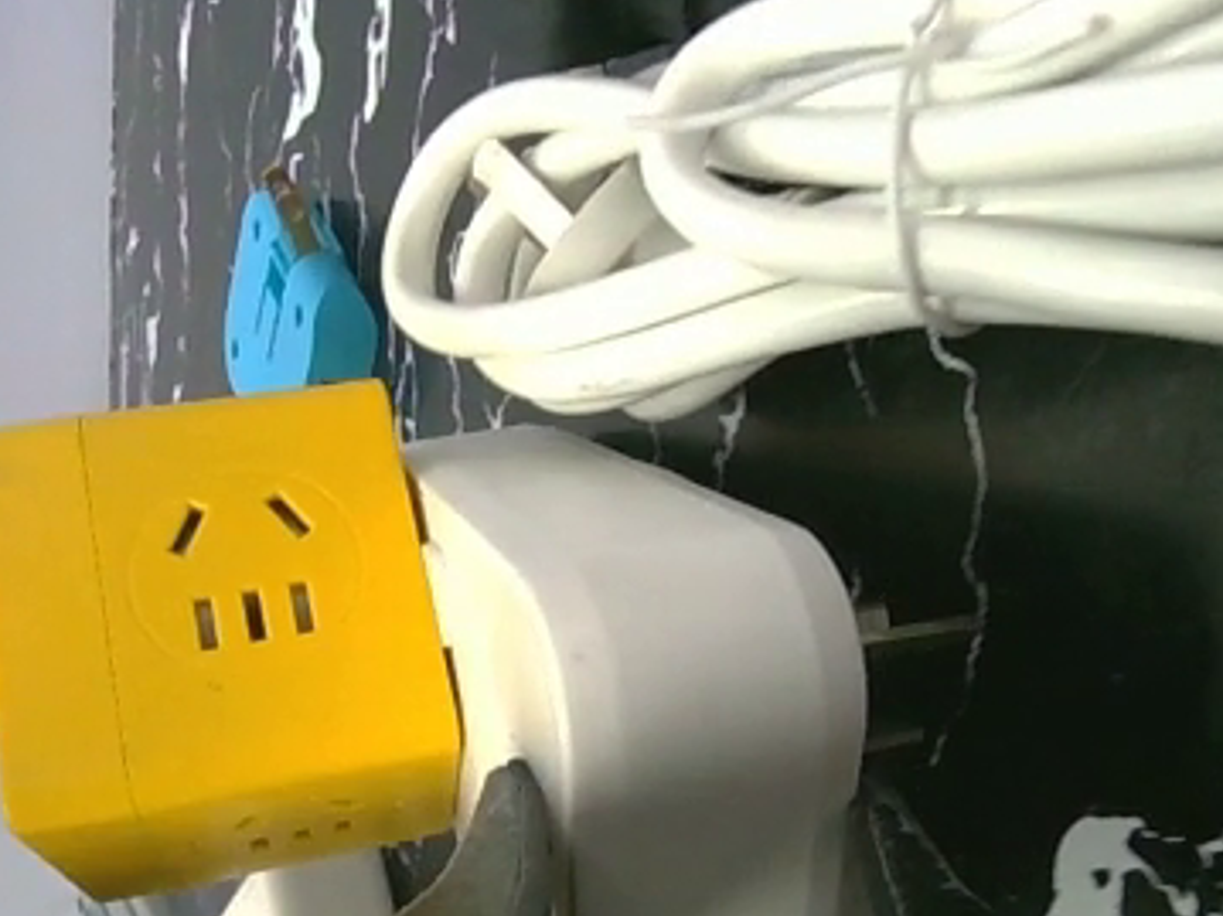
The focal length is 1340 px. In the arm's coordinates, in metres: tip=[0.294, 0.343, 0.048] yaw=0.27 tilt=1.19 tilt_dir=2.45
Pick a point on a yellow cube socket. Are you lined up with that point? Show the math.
Yellow cube socket: at (209, 631)
Where the gripper would land if lowered straight down: (952, 787)
Gap right in the picture ≈ -0.069 m
Gap up in the picture ≈ 0.021 m
Picture right, in the arm's axes = (cos(yaw), sin(yaw)) = (cos(0.27), sin(0.27)) = (0.964, 0.267)
Picture up, in the arm's axes = (-sin(yaw), cos(yaw)) = (-0.267, 0.964)
Move = gap right × picture right + gap up × picture up = -0.069 × (0.964, 0.267) + 0.021 × (-0.267, 0.964) = (-0.072, 0.002) m
Goal = tip + move = (0.294, 0.343) + (-0.072, 0.002) = (0.222, 0.345) m
Distance to move = √((-0.072)² + 0.002²) = 0.072 m
Lined up (within 0.02 m)? 0.072 ≥ 0.02, so no
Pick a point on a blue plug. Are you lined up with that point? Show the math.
Blue plug: at (298, 314)
Where the gripper would land if lowered straight down: (952, 787)
Gap right in the picture ≈ -0.196 m
Gap up in the picture ≈ 0.097 m
Picture right, in the arm's axes = (cos(yaw), sin(yaw)) = (cos(0.27), sin(0.27)) = (0.964, 0.267)
Picture up, in the arm's axes = (-sin(yaw), cos(yaw)) = (-0.267, 0.964)
Move = gap right × picture right + gap up × picture up = -0.196 × (0.964, 0.267) + 0.097 × (-0.267, 0.964) = (-0.215, 0.041) m
Goal = tip + move = (0.294, 0.343) + (-0.215, 0.041) = (0.079, 0.384) m
Distance to move = √((-0.215)² + 0.041²) = 0.219 m
Lined up (within 0.02 m)? 0.219 ≥ 0.02, so no
